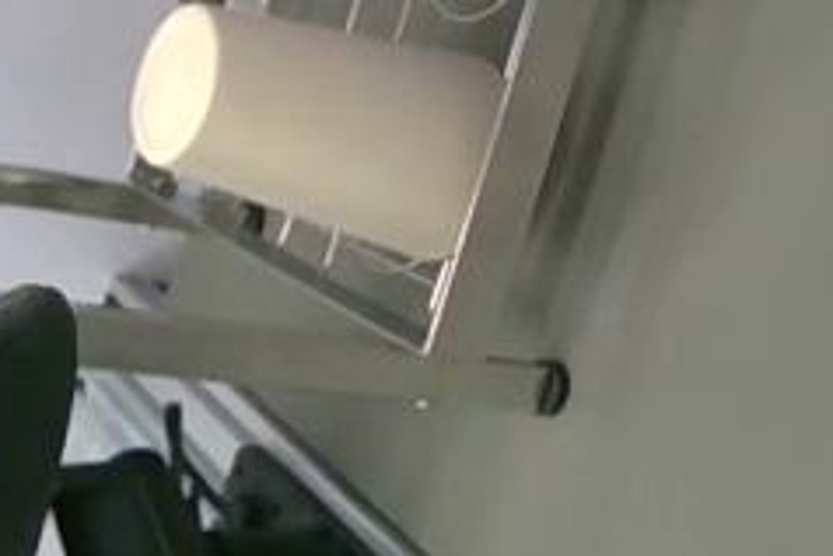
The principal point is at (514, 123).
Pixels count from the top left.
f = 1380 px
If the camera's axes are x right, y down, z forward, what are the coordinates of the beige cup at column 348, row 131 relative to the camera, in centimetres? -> (-6.0, 0.3, 49.6)
